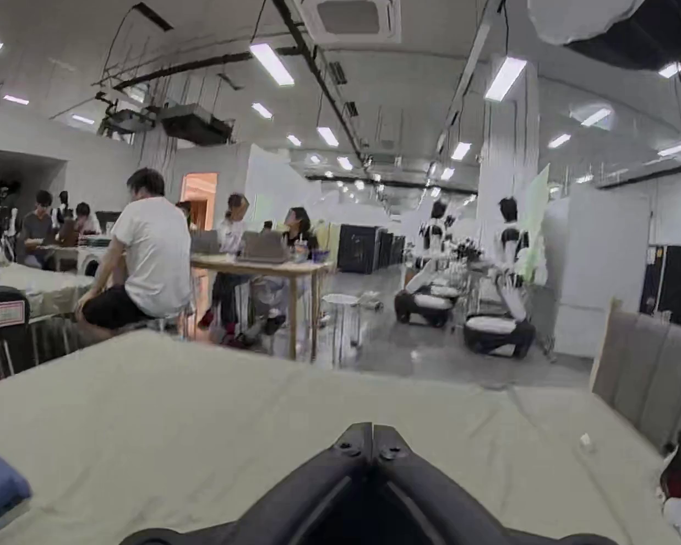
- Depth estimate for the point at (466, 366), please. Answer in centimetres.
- 243.7 centimetres
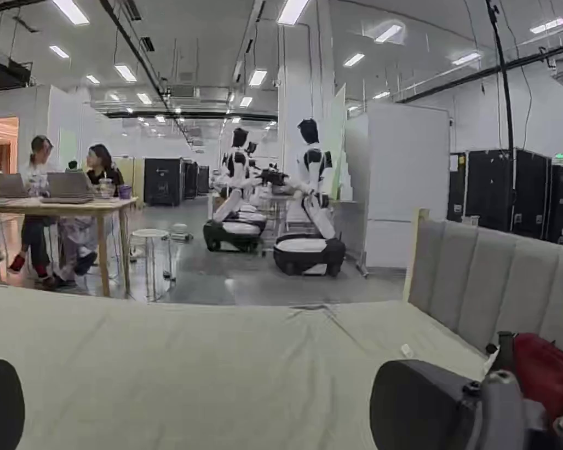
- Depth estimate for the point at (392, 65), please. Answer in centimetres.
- 766.7 centimetres
